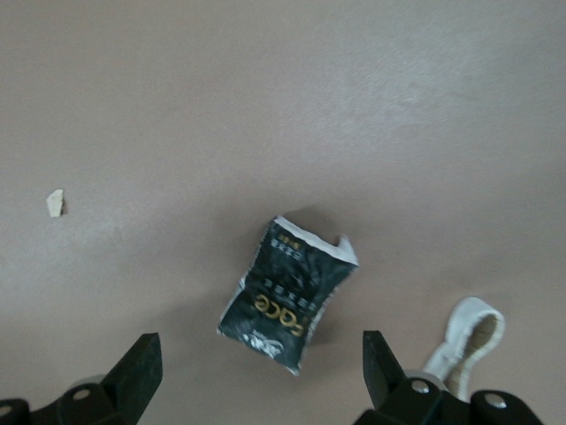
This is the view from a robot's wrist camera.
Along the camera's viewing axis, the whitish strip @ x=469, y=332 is 20 cm out.
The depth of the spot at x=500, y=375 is 21 cm.
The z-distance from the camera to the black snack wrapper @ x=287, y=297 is 19 cm.
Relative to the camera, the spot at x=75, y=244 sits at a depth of 22 cm.
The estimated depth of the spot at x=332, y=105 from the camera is 19 cm.
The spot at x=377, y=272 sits 20 cm from the camera.
